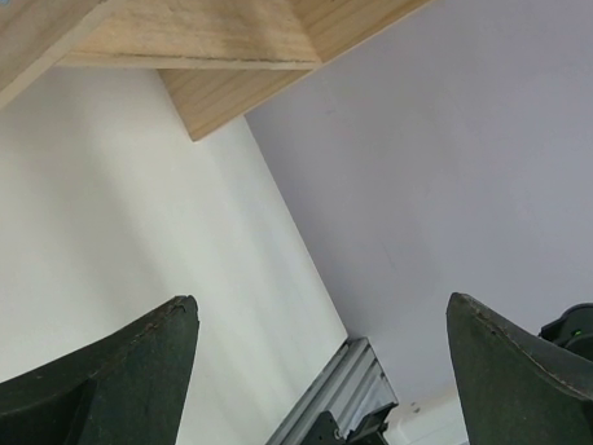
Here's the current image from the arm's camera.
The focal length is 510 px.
Can you tell me which is farther away, the spot at pixel 92,56 or the spot at pixel 244,307? spot at pixel 244,307
Which is closer: the spot at pixel 565,7, the spot at pixel 299,117? spot at pixel 565,7
How far off is the spot at pixel 215,250 from whoever took this picture? Measure in cm. Number only. 65.5
State how much farther from the camera the spot at pixel 572,104 is than the spot at pixel 51,436. Measure in cm. Number only. 60.4
